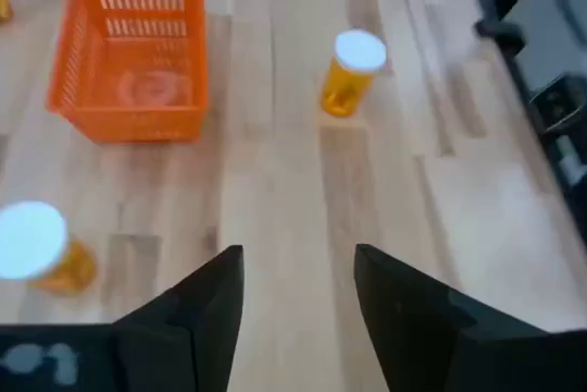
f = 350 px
### how much left or right till im lined up with the orange basket seen at (129, 75)
Left 14.5 cm

### What two moves in the plane normal to the approach direction would put the TCP in line with the bottle seen at (359, 59)?
Right 6.1 cm; up 6.5 cm

### Fingertips: closer than 7.8 cm to the white cap seen at (21, 244)? (yes/no)
No

